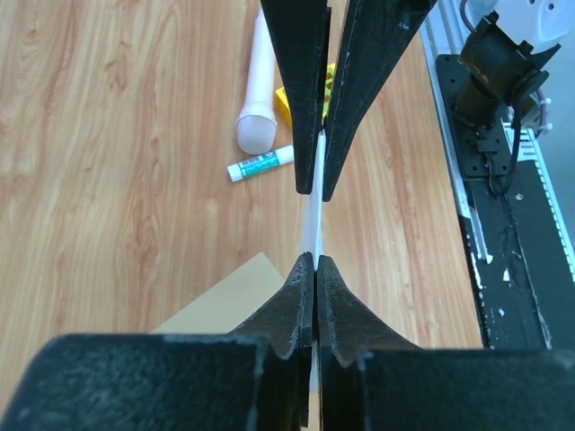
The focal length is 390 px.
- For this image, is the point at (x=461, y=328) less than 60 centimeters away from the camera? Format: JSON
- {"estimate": true}
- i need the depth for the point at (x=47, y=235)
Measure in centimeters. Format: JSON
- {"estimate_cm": 45.0}
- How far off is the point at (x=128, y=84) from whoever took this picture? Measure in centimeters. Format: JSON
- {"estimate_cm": 53.0}
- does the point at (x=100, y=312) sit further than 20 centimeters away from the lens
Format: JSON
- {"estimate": true}
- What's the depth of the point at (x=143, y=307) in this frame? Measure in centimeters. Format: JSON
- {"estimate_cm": 41.9}
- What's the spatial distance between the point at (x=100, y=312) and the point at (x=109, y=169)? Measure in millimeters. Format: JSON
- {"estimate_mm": 170}
